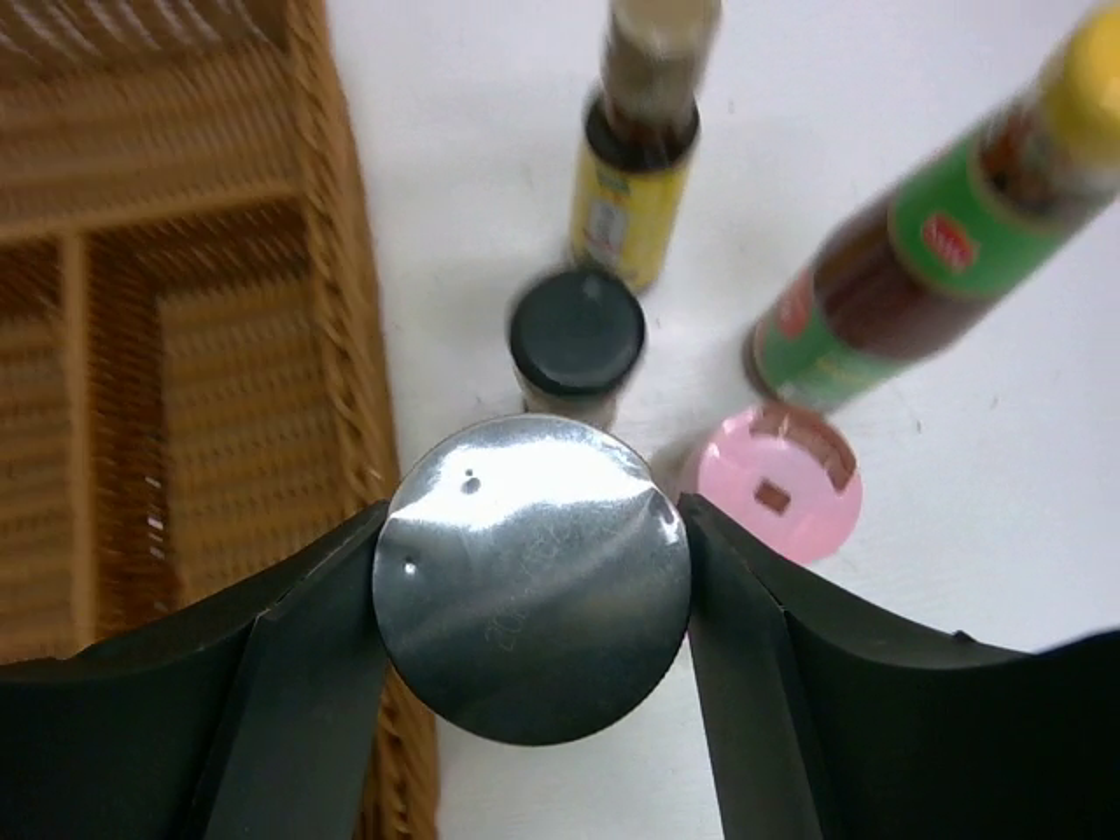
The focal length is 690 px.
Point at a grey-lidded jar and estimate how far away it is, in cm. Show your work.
Location: (578, 322)
Endpoints: (510, 326), (639, 358)
Size in the image = √((639 - 510)² + (358 - 326)²) = 133 px
Actual size ≈ 3.9 cm
Depth = focal length · actual size / size in the image = 690 · 3.9 / 133 = 20.2 cm
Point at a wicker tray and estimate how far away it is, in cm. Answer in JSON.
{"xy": [196, 420], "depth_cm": 28.9}
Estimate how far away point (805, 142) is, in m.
0.330
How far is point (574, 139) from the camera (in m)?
0.328
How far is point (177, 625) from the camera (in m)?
0.082
